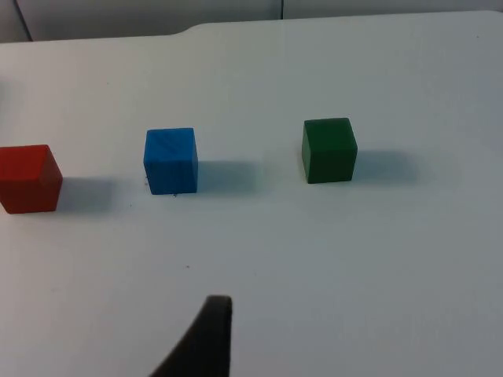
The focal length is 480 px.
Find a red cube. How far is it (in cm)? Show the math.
Location: (28, 178)
Opposite edges: (28, 145), (32, 212)
Size in pixels = √((32 − 28)² + (212 − 145)²) = 67 px
True size ≈ 6.9 cm
Depth = focal length × true size / size in pixels = 480 × 6.9 / 67 = 49.4 cm
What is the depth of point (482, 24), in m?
0.73
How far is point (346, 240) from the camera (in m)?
0.47
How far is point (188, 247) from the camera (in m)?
0.47
